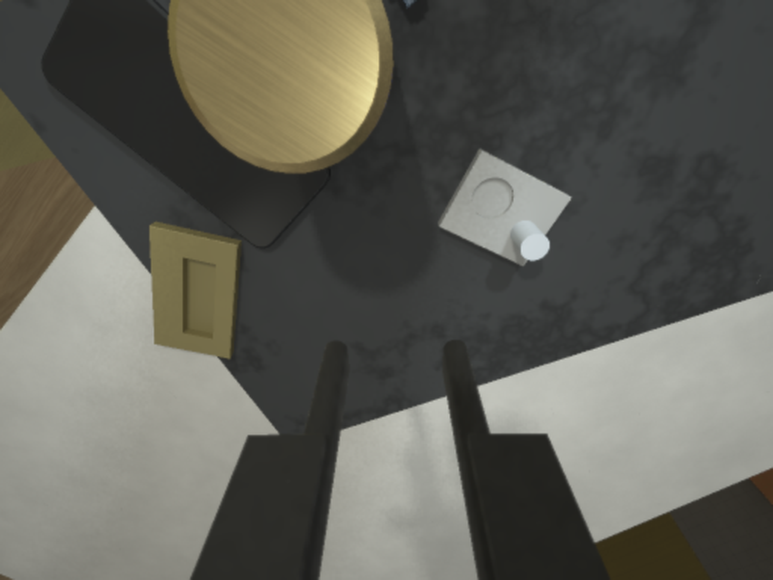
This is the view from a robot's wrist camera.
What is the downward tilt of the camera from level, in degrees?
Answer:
62 deg
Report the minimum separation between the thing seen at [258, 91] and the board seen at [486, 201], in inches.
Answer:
2.5 in
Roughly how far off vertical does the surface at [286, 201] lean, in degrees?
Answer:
90 deg
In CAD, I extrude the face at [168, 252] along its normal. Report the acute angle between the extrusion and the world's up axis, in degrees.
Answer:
0 deg
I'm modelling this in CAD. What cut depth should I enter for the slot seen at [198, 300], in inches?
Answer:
0.3 in
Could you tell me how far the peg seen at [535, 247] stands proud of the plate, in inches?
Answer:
0.9 in
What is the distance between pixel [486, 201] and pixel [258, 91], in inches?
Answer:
6.6 in
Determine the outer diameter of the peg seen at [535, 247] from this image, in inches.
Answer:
0.7 in
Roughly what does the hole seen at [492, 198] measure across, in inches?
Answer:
1.0 in
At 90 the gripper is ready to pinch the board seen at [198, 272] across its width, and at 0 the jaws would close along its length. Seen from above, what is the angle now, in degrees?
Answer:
75 deg
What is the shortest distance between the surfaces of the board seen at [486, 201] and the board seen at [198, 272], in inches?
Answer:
5.2 in
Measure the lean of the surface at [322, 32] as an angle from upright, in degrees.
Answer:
90 deg
